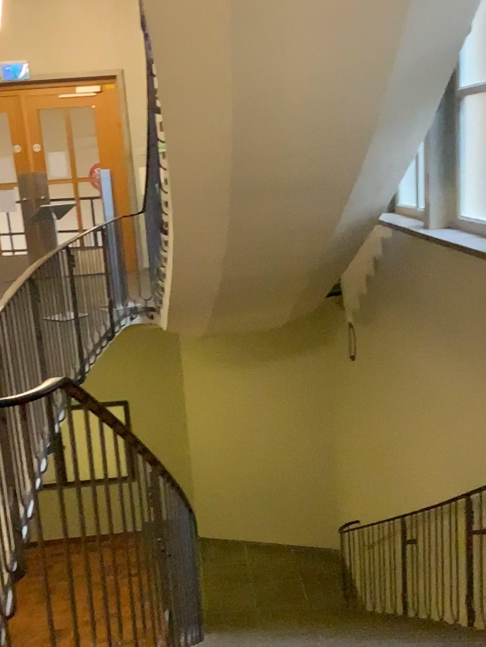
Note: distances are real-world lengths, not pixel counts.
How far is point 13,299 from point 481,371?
8.35ft

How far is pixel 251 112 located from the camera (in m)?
4.45

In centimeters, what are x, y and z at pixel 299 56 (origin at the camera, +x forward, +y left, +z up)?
(404, -26, 124)

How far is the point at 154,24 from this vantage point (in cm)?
392

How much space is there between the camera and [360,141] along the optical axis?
4.85 m

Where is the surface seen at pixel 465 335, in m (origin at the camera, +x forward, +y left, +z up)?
(4.88, -1.26, -0.07)

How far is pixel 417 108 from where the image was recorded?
4.75 m

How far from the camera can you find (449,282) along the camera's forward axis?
197 inches

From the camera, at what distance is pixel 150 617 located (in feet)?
9.59

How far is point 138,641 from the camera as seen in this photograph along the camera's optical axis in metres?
2.75

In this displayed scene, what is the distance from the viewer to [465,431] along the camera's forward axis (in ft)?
16.2

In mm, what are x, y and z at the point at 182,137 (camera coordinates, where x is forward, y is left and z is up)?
(4576, 319, 982)

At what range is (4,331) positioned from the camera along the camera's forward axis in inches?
146
